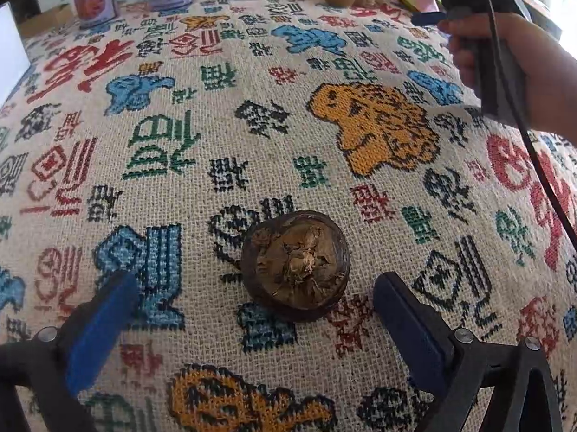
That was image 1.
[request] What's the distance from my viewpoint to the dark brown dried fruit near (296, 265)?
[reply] 90 mm
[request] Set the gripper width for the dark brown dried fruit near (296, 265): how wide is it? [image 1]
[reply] 40 mm
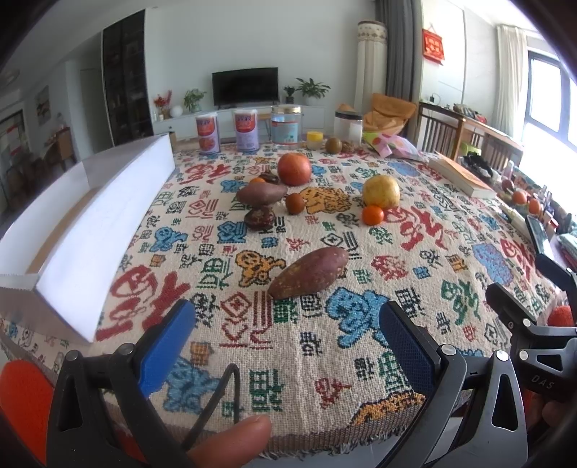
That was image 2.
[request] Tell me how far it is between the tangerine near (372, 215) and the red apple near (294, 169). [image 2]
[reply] 164 mm
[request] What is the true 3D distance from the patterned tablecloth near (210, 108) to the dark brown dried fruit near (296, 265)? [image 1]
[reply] 129 mm
